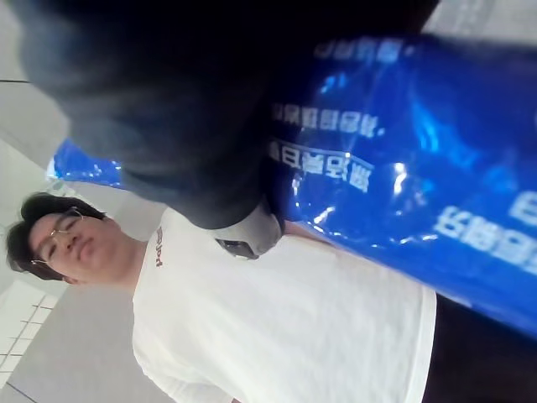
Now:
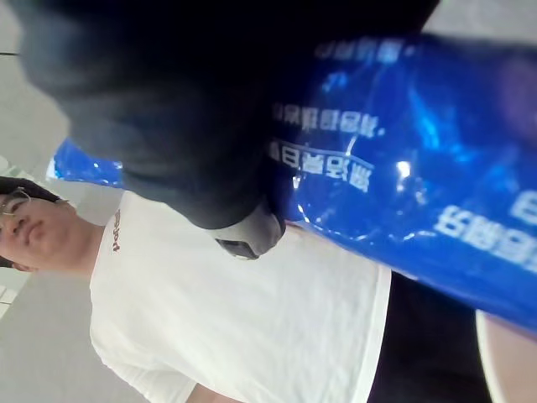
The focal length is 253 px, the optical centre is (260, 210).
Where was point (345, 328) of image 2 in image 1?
[388, 351]
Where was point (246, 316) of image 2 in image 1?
[285, 334]
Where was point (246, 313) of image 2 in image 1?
[285, 331]
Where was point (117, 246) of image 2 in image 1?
[159, 262]
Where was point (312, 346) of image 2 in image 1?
[354, 368]
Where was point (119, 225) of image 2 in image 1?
[162, 242]
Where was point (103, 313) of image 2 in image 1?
[146, 325]
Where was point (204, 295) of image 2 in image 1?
[243, 312]
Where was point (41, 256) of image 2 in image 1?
[91, 270]
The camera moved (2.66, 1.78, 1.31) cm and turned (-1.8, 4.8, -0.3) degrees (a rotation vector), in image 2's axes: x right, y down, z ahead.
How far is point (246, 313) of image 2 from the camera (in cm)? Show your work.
Same point in image 1: (285, 331)
Lens distortion: small
With the camera's turn undone = (285, 331) rotated by (1.8, -4.8, 0.3) degrees = (263, 321)
Disparity in x = 263 − 246 = 17 px
Pixels from centre = 263 − 260 = 3 px
Depth = (focal length × move right − pixels from centre × move ahead) ÷ disparity = (253 × 2.66 − 3 × 1.31) ÷ 17 = (672.98 − 3.93) ÷ 17 = 669.05 ÷ 17 = 39.4 cm
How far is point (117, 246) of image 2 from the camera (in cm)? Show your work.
Same point in image 1: (159, 262)
Lens distortion: small
With the camera's turn undone = (159, 262) rotated by (1.8, -4.8, 0.3) degrees = (134, 255)
Disparity in x = 134 − 117 = 17 px
Pixels from centre = 134 − 260 = -126 px
Depth = (focal length × move right − pixels from centre × move ahead) ÷ disparity = (253 × 2.66 − (-126) × 1.31) ÷ 17 = (672.98 − (-165.06)) ÷ 17 = 838.04 ÷ 17 = 49.3 cm
